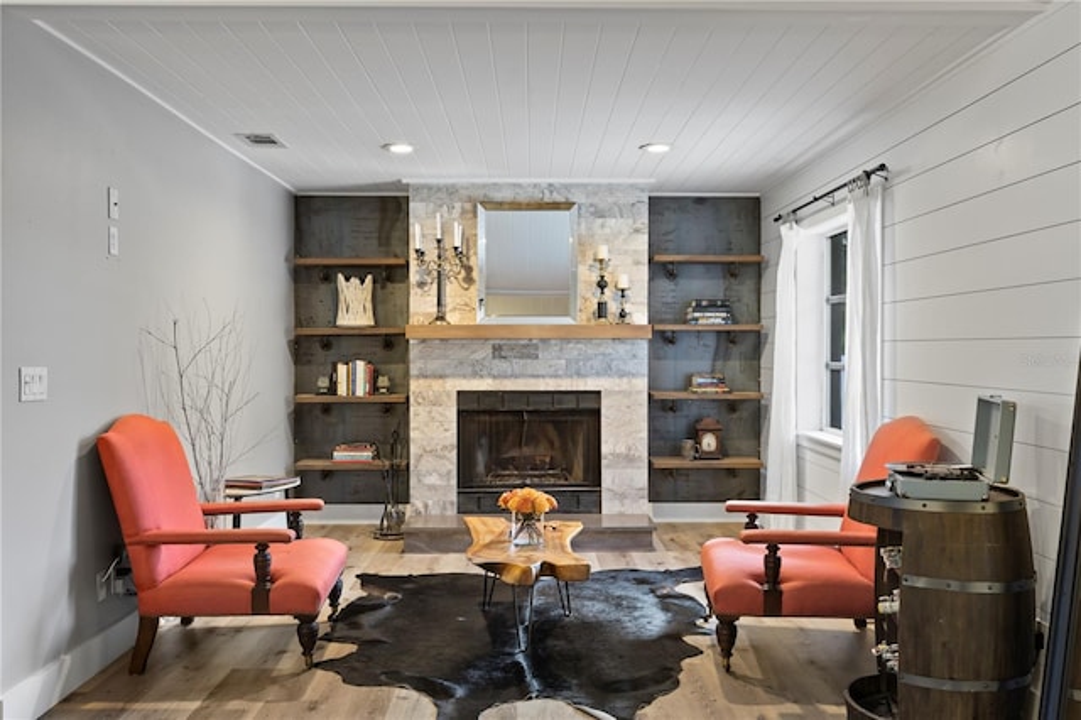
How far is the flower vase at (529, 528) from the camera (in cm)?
420.9
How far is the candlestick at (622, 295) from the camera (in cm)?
637.9
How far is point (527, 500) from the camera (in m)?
4.098
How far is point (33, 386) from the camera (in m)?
3.146
